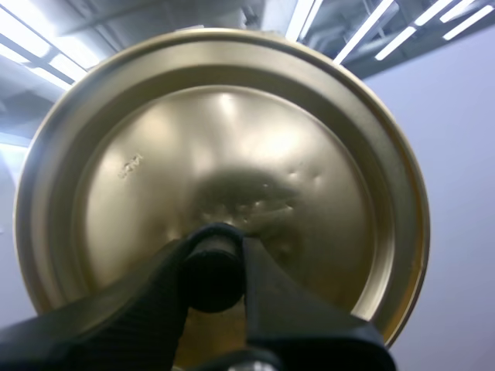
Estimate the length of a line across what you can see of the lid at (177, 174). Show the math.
True size: about 17.1 cm
Opposite edges: (26, 161), (425, 197)
Apparent size = sqrt((425 - 26)^2 + (197 - 161)^2) = 401 px
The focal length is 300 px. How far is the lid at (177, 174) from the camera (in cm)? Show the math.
Depth = focal length * true size / apparent size = 300 * 17.1 / 401 = 12.8 cm
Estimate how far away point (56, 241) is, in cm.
13.5
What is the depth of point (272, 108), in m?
0.128
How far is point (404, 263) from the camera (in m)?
0.132
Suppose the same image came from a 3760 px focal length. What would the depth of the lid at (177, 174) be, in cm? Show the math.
Depth = focal length * true size / apparent size = 3760 * 17.1 / 401 = 160.3 cm
